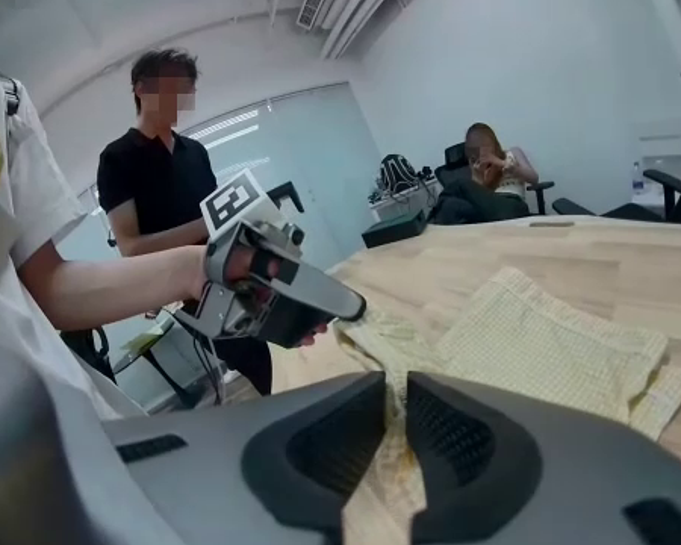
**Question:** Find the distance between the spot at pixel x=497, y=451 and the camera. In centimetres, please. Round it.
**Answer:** Roughly 4 centimetres.

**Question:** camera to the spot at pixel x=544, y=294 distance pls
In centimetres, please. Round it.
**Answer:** Its depth is about 24 centimetres.

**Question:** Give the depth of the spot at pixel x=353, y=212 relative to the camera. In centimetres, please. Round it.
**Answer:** The spot at pixel x=353, y=212 sits about 274 centimetres away.

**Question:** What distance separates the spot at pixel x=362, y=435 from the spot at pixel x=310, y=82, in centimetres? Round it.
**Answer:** approx 325 centimetres

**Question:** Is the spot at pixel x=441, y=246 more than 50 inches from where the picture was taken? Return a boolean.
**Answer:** False

